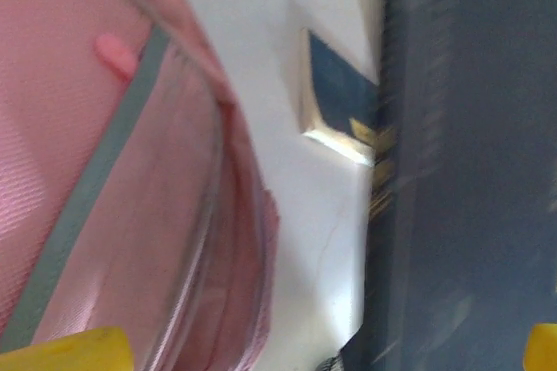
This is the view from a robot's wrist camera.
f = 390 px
Q: Would a left-to-right scan of this photo reach the teal strip before the book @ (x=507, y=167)?
(A) yes
(B) no
A: (A) yes
Q: Is it untrue that the teal strip is not left of the book?
(A) yes
(B) no
A: (A) yes
Q: Treating the image as a 2D array with row 0 at the bottom, is the teal strip in a higher-numbered row than the book?
(A) no
(B) yes
A: (A) no
Q: If this photo were printed on thin paper and viewed from the back against a light, which side would the bag @ (x=138, y=219) be on, left or right?
(A) left
(B) right
A: (B) right
